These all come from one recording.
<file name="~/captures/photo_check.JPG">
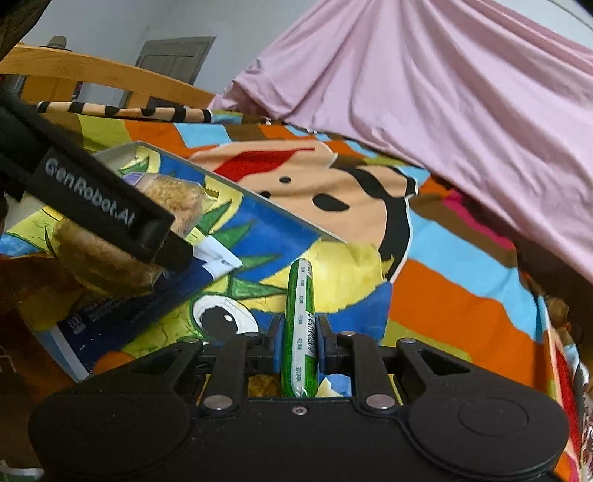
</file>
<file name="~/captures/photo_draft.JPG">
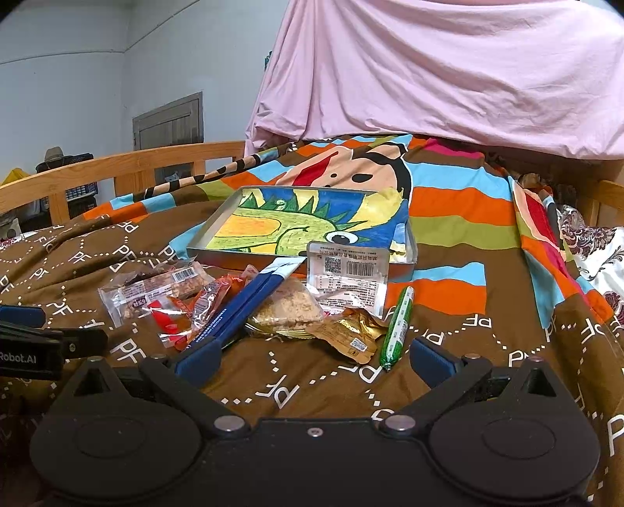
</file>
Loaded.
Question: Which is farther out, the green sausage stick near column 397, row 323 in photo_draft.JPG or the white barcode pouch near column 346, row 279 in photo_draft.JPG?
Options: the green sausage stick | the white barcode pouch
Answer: the white barcode pouch

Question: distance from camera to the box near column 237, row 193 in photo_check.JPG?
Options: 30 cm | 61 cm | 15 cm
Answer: 30 cm

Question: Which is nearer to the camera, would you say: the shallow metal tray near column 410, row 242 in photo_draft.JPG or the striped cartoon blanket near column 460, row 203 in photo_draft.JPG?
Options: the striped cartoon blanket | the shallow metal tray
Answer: the shallow metal tray

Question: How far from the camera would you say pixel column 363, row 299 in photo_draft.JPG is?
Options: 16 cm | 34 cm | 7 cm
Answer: 34 cm

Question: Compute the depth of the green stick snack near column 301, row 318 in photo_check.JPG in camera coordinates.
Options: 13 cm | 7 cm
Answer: 13 cm

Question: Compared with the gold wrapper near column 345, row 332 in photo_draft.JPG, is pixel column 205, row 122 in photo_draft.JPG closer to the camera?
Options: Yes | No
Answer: No

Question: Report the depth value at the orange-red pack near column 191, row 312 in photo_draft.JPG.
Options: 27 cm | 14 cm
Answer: 27 cm

